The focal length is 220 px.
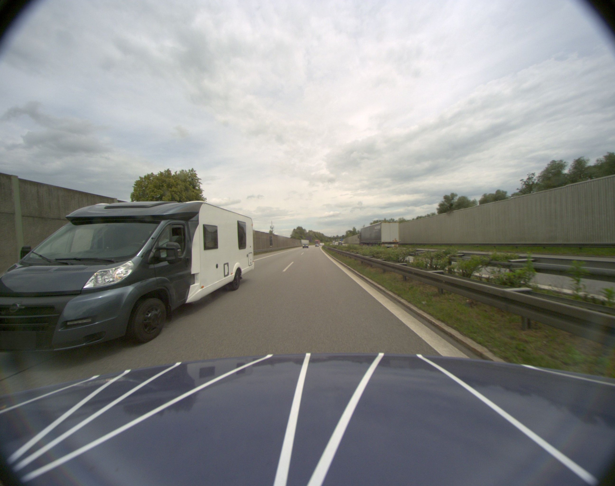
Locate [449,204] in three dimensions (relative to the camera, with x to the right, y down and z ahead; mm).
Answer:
(47206, -13578, 72377)

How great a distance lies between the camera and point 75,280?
3221 millimetres

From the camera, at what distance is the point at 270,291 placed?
752cm

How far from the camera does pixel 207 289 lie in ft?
17.0

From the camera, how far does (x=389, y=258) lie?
30.7 feet

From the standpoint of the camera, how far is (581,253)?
41.0ft

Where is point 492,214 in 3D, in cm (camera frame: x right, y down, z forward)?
(1770, -297, 2083)

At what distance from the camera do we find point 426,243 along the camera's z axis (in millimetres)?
29666

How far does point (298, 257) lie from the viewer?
77.7ft

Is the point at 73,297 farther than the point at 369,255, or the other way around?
the point at 369,255

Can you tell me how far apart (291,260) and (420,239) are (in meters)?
25.0

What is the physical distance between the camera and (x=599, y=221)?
514 inches

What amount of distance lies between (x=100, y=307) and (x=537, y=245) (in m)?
22.3

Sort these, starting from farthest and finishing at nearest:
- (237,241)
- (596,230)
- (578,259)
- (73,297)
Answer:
(596,230)
(578,259)
(237,241)
(73,297)

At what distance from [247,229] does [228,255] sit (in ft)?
7.00

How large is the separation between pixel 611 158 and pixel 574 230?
3730cm

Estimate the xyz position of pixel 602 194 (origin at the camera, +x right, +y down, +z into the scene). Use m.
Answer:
(17.50, -3.04, 12.85)

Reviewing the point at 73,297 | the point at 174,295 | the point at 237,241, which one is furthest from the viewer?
the point at 237,241

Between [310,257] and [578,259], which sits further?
[310,257]

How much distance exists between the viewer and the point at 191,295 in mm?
4694

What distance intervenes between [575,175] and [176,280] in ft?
241

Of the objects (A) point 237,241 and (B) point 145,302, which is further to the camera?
(A) point 237,241

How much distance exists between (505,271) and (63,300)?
7592 mm
